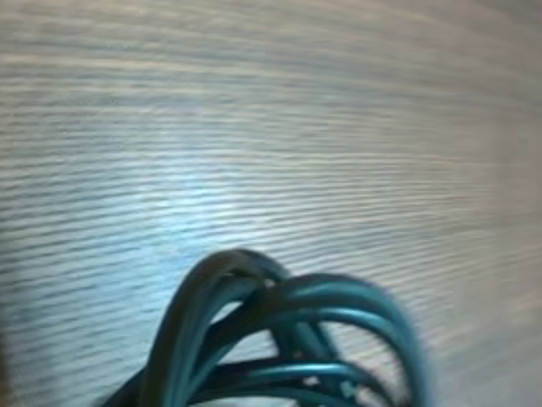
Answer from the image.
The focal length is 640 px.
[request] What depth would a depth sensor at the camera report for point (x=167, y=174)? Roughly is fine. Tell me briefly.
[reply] Estimated at 168 millimetres.
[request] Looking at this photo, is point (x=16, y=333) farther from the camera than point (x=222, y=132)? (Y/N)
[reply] N
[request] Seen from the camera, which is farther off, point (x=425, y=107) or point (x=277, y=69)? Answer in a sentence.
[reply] That's point (x=425, y=107).
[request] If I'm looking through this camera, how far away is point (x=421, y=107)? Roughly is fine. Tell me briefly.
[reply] Maybe 271 millimetres.
